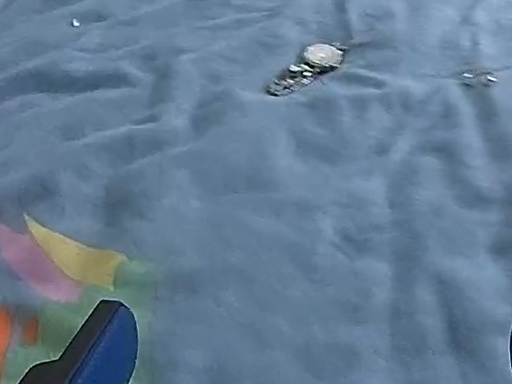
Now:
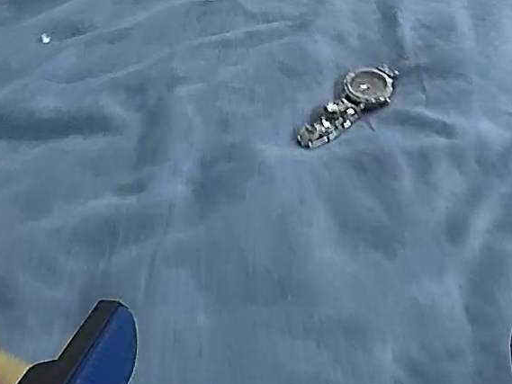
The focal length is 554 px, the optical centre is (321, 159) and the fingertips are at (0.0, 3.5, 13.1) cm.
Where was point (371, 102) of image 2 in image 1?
[325, 66]
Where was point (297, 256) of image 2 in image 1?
[265, 162]
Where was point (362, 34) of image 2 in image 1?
[319, 20]
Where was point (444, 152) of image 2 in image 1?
[376, 98]
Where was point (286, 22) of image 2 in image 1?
[263, 12]
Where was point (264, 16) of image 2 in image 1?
[245, 8]
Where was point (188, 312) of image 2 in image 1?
[185, 198]
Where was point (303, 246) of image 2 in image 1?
[270, 157]
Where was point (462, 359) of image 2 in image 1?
[384, 233]
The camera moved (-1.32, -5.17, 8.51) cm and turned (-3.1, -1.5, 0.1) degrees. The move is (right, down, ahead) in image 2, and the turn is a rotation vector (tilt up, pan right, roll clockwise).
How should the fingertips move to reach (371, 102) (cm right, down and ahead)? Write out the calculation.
Match in image 1: (325, 66)
Lens distortion: small
With the camera's turn undone = (325, 66) rotated by (3.1, 1.5, -0.1) degrees = (339, 35)
Disparity in y = 35 - 102 = -67 px
Pixels from centre = 35 - 159 = -124 px
Depth = (focal length * move down - pixels from centre * move ahead) / disparity = (554 * (-5.17) - (-124) * 8.51) / (-67) = (-2864.18 - (-1055.24)) / (-67) = -1808.94 / (-67) = 27.0 cm
Right of the camera = (x - centre x) * depth / focal length = (371 - 321) * 27.0 / 554 = 2.4 cm
Down from the camera = (y - centre y) * depth / focal length = (102 - 159) * 27.0 / 554 = -2.8 cm
From the fingertips = (right, down, depth) - fingertips = (2.4, -2.8, 27.0) - (0.0, 3.5, 13.1) = (2.4, -6.3, 13.9) cm
Between the fingers? no
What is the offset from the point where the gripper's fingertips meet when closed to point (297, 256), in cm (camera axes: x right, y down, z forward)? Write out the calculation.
Match in image 1: (265, 162)
Lens distortion: small
With the camera's turn undone = (265, 162) rotated by (3.1, 1.5, -0.1) degrees = (280, 132)
Disparity in y = 132 - 256 = -124 px
Pixels from centre = 132 - 159 = -27 px
Depth = (focal length * move down - pixels from centre * move ahead) / disparity = (554 * (-5.17) - (-27) * 8.51) / (-124) = (-2864.18 - (-229.77)) / (-124) = -2634.41 / (-124) = 21.2 cm
Right of the camera = (x - centre x) * depth / focal length = (297 - 321) * 21.2 / 554 = -0.9 cm
Down from the camera = (y - centre y) * depth / focal length = (256 - 159) * 21.2 / 554 = 3.7 cm
From the fingertips = (right, down, depth) - fingertips = (-0.9, 3.7, 21.2) - (0.0, 3.5, 13.1) = (-0.9, 0.2, 8.1) cm
Between the fingers? no
